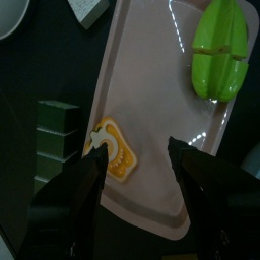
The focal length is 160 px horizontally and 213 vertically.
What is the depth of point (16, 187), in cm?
21.7
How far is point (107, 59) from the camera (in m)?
0.18
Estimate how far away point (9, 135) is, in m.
0.21
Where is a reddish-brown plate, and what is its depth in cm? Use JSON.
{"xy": [153, 91], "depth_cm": 18.2}
